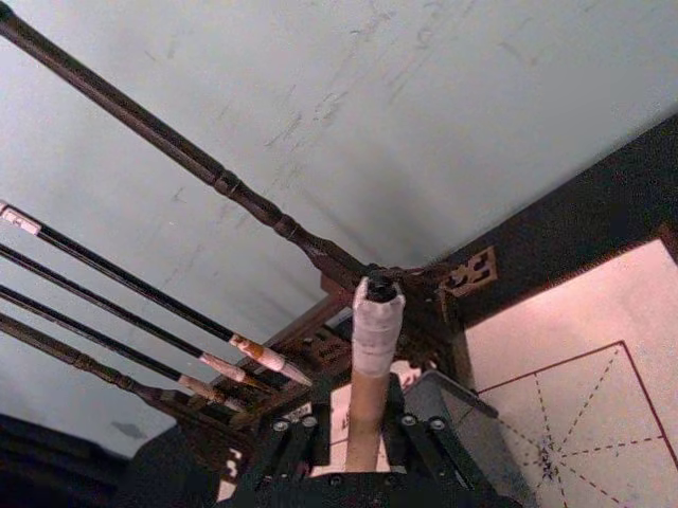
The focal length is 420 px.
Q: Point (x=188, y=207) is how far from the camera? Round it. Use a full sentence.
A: Seen from the camera, point (x=188, y=207) lies at a depth of 0.39 metres.
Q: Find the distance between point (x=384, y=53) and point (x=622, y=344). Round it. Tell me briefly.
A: Going straight from point (x=384, y=53) to point (x=622, y=344) covers 0.22 metres.
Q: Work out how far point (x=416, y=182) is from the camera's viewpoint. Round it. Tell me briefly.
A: The z-distance from the camera to point (x=416, y=182) is 0.34 metres.
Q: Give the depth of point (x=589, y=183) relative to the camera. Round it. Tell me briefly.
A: The range from the camera to point (x=589, y=183) is 0.30 metres.
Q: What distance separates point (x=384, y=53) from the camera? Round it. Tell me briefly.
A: The distance between the lens and point (x=384, y=53) is 0.28 metres.
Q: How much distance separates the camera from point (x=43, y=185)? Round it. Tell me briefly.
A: Judging by eye, point (x=43, y=185) is 0.39 metres from the camera.
